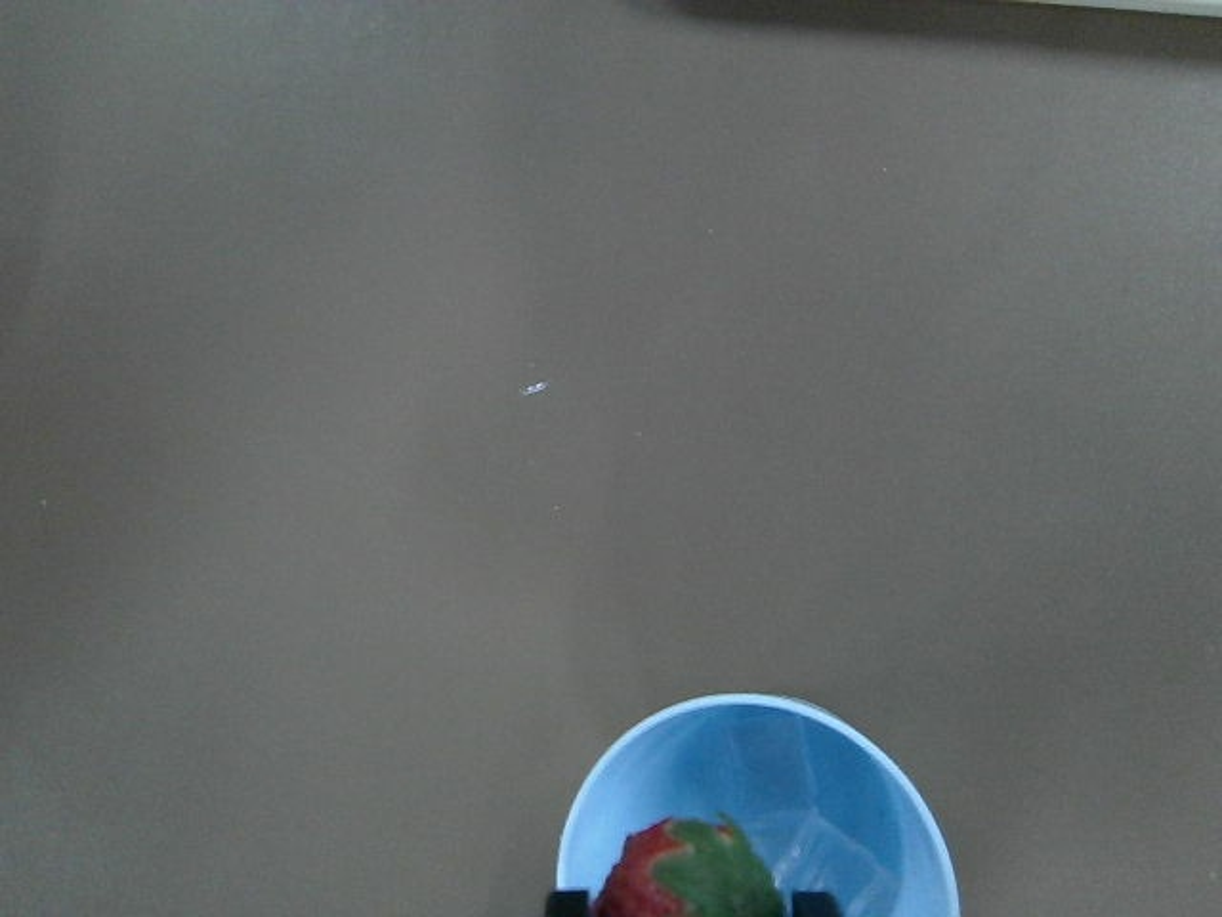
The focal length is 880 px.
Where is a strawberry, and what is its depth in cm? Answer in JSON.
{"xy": [690, 868], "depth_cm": 14.0}
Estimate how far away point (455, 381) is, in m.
0.294
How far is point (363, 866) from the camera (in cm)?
27.8
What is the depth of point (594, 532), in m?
0.275
